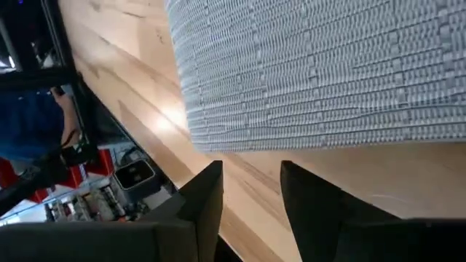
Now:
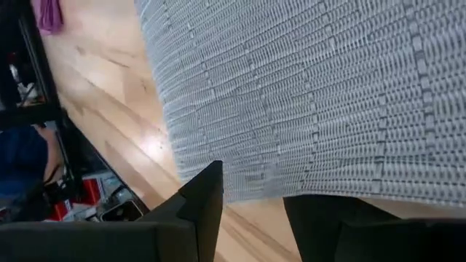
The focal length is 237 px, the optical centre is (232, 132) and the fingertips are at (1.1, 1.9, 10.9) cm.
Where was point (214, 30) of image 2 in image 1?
out of view
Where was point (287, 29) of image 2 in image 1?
out of view
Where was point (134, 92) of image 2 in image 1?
[149, 43]
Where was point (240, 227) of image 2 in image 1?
[252, 178]
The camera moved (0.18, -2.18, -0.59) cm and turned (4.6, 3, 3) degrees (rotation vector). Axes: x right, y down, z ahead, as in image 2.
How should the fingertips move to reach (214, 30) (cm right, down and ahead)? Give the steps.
Same point in image 1: out of view, so can't triangulate
Depth ≈ 12.3 cm
Right of the camera = (x - centre x) × depth / focal length = (214 - 232) × 12.3 / 237 = -0.9 cm
Down from the camera = (y - centre y) × depth / focal length = (30 - 132) × 12.3 / 237 = -5.3 cm
Offset = (right, down, depth) - fingertips = (-0.9, -5.3, 12.3) - (1.1, 1.9, 10.9) = (-2.0, -7.2, 1.4) cm
Between the fingers? no
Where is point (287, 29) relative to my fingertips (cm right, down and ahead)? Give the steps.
Same point in image 1: out of view, so can't triangulate
Depth ≈ 9.6 cm
Right of the camera = (x - centre x) × depth / focal length = (287 - 232) × 9.6 / 237 = 2.2 cm
Down from the camera = (y - centre y) × depth / focal length = (29 - 132) × 9.6 / 237 = -4.2 cm
Offset = (right, down, depth) - fingertips = (2.2, -4.2, 9.6) - (1.1, 1.9, 10.9) = (1.1, -6.1, -1.3) cm
Between the fingers? no
